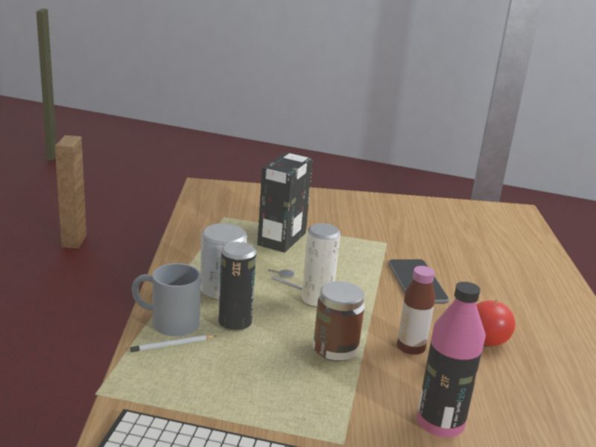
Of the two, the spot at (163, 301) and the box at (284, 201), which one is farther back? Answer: box at (284, 201)
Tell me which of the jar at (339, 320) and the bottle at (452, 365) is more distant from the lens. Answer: jar
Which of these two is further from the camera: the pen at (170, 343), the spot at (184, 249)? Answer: spot at (184, 249)
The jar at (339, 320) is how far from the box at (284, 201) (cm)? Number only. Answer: 35.3
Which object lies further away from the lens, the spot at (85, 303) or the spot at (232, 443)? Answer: spot at (85, 303)
